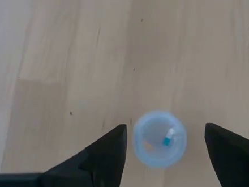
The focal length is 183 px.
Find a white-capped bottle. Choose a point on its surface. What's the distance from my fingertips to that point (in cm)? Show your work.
Where the fingertips would meet: at (166, 131), depth ≈ 10.9 cm
White-capped bottle: at (159, 139), depth ≈ 15.7 cm
Ahead = object depth − fingertip depth = 15.7 − 10.9 = 4.8 cm
Right of the fingertips ≈ -0.1 cm
Down from the fingertips ≈ 1.5 cm
Total distance = √(ahead² + right² + down²) = √(4.8² + (-0.1)² + 1.5²) = 5.0 cm
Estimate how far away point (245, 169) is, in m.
0.071
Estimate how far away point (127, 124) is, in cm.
16.2
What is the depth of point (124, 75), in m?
0.166
